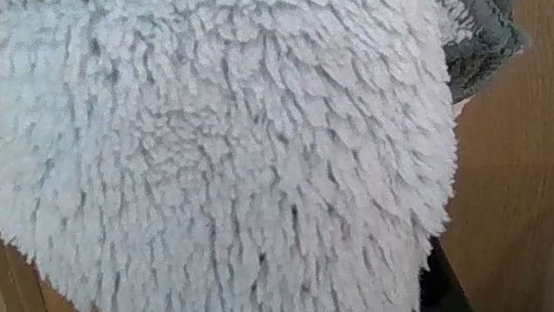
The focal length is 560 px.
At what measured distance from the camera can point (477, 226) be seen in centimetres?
49.6

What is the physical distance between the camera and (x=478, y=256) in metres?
0.506

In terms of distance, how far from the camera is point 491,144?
1.542ft

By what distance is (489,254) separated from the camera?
50.5cm

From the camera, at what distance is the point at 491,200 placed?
1.598 feet
